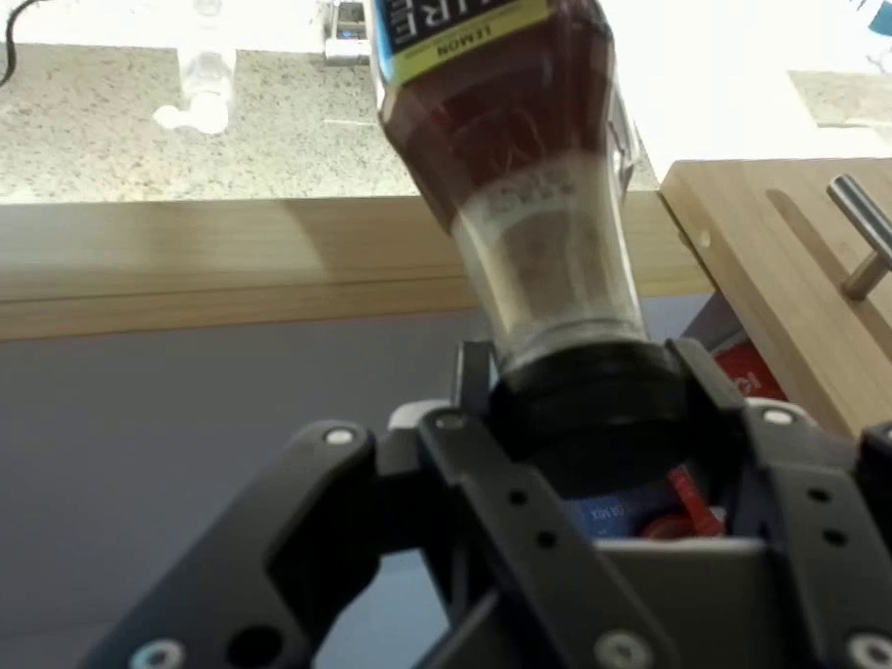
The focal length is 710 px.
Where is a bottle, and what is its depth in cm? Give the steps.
Location: (491, 33)
Endpoints: (410, 173), (614, 150)
Apparent size = √((614 − 410)² + (173 − 150)²) = 205 px
Real size ≈ 4.8 cm
Distance from the camera = focal length × real size / apparent size = 710 × 4.8 / 205 = 16.6 cm
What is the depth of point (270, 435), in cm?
30.9
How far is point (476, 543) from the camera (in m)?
0.09
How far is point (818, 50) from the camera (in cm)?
104.3
